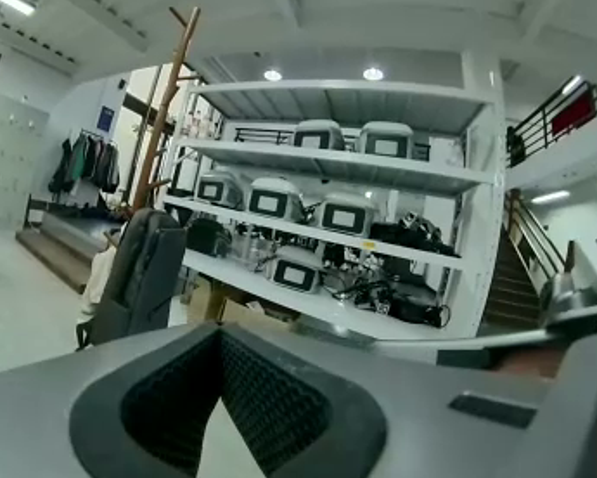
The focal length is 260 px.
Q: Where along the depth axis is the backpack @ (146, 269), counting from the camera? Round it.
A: Maybe 0.6 metres.
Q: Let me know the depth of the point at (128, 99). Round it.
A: Around 4.1 metres.
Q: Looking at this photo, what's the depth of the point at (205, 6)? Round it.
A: I'd say 1.7 metres.
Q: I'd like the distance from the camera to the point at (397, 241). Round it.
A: Somewhere near 1.5 metres.
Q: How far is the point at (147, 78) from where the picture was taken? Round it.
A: It's roughly 4.4 metres from the lens.
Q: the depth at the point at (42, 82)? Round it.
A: It's 2.2 metres away.
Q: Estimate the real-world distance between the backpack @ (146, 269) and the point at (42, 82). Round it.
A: Close to 4.4 metres.
